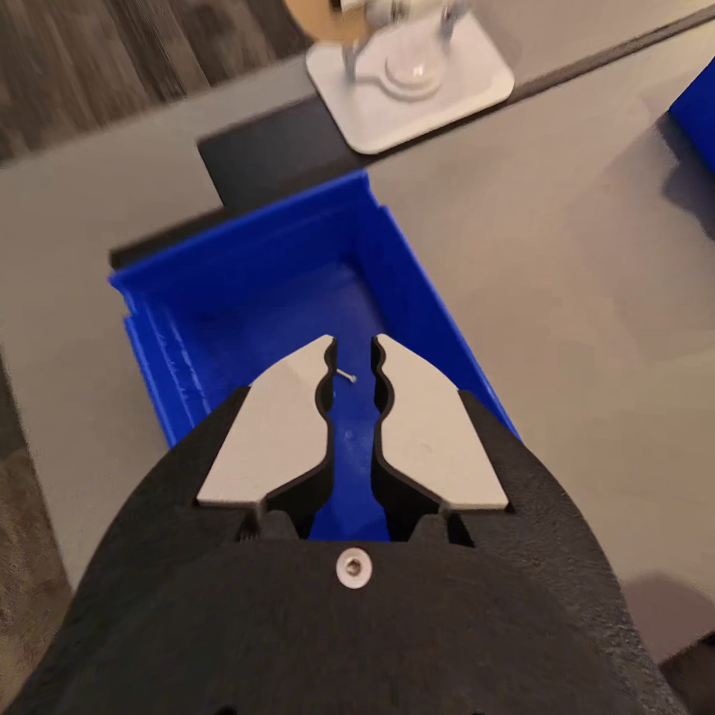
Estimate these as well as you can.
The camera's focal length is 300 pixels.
Operator: How far apart are the grey table at (561,309) and the small thin silver bolt at (347,376) in real space, point to point?
Robot: That's roughly 244 mm.
Operator: Could you estimate how far the small thin silver bolt at (347,376) is from the camera?
Robot: I'd estimate 304 mm.
Operator: What's the camera's distance to the point at (273,93)?
Robot: Roughly 370 mm.
